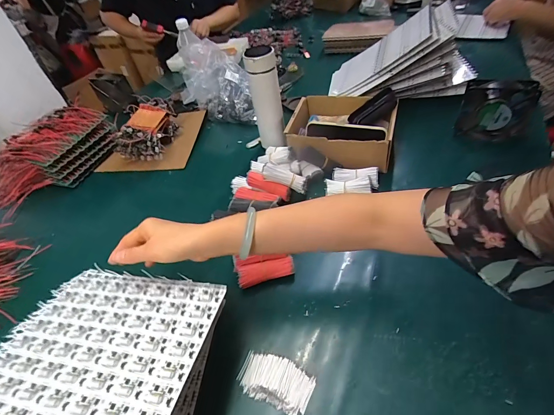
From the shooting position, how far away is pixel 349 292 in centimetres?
46.8

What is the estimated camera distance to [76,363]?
0.329 meters

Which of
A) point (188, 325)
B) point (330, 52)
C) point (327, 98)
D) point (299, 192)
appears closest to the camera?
point (188, 325)

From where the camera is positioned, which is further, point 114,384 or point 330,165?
point 330,165

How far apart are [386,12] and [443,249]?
1.246 meters

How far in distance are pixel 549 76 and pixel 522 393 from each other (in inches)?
37.13

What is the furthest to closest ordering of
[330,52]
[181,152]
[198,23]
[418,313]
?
[198,23]
[330,52]
[181,152]
[418,313]

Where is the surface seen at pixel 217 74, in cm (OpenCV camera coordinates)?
(-17.4, -39.0, 88.3)

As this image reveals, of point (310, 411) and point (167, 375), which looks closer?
point (167, 375)

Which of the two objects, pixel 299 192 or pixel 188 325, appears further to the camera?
pixel 299 192

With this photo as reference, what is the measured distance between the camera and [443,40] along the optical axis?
63.3 cm

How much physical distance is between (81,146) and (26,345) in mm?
545

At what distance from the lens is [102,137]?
80.8cm

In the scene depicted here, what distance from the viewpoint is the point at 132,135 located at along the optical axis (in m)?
0.741

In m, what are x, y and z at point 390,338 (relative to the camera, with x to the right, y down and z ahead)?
(0.155, 0.178, 0.413)

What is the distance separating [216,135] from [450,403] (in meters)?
0.755

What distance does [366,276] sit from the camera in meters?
0.477

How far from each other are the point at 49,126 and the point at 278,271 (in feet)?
2.365

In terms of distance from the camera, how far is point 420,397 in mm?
359

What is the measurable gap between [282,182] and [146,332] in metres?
0.353

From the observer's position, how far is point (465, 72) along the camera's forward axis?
35.69 inches

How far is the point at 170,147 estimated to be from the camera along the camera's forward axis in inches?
32.32

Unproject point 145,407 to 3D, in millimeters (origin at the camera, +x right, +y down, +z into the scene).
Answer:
(-121, 184, 279)
